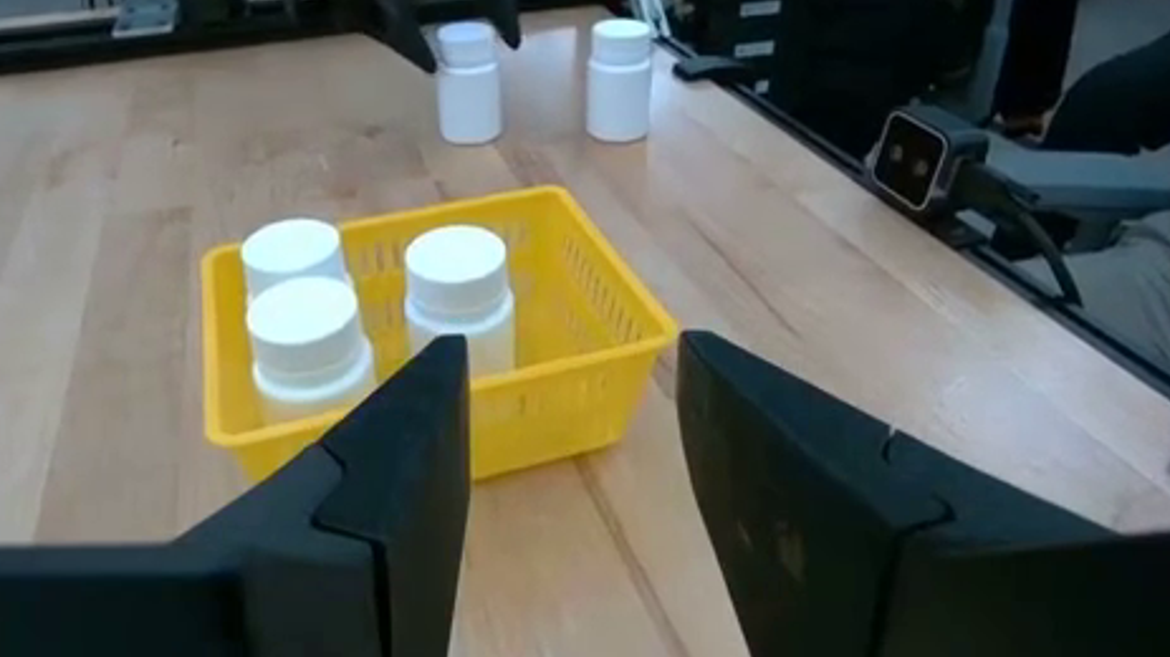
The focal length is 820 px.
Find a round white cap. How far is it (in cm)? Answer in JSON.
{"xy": [622, 39], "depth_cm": 49.8}
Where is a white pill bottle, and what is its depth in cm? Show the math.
Location: (461, 291)
Edge pixels: (405, 300), (511, 300)
Apparent size = 511 - 405 = 106 px
Physical size: about 3.6 cm
Distance from the camera = focal length * physical size / apparent size = 820 * 3.6 / 106 = 27.8 cm
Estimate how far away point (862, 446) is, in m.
0.071
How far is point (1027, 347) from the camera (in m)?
0.338
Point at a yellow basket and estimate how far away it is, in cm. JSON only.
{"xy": [549, 410], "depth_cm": 26.8}
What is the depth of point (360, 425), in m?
0.078
